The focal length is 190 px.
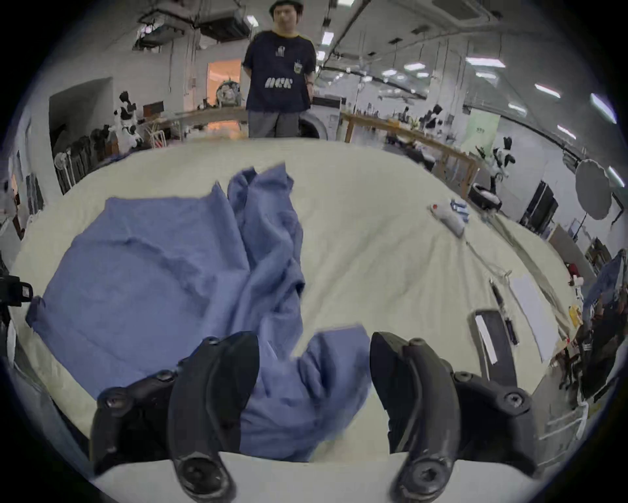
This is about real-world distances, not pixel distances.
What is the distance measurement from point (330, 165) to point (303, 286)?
1.537 feet

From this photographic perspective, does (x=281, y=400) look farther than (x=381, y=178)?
No

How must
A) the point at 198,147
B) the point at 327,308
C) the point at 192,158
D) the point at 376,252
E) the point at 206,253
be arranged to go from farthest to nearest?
the point at 198,147 > the point at 192,158 > the point at 376,252 > the point at 206,253 > the point at 327,308

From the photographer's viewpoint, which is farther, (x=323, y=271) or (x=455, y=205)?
(x=455, y=205)

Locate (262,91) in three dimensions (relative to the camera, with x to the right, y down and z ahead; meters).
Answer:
(-0.322, -0.996, 0.843)

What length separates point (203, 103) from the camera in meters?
1.180

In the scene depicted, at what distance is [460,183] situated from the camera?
3.390 metres

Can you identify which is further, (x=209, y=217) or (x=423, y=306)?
(x=209, y=217)

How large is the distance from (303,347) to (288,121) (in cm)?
127.5

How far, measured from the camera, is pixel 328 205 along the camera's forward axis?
36.4 centimetres

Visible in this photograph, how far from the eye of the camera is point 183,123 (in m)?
1.117

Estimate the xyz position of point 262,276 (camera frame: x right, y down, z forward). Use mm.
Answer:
(-55, 27, 195)

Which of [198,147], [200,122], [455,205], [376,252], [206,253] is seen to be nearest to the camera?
[206,253]

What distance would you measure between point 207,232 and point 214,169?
0.305 m

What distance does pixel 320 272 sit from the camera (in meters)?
0.239

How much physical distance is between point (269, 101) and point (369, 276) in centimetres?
121.6

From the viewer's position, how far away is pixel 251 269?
21.9 cm

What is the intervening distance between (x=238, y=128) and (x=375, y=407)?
235.1 cm

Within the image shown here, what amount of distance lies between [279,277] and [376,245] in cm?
16.9

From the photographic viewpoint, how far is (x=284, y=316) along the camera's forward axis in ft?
0.590

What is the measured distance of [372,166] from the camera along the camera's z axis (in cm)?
62.0

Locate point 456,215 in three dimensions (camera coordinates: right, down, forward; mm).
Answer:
(348, -87, 363)

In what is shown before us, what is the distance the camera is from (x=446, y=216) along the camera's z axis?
1.254ft
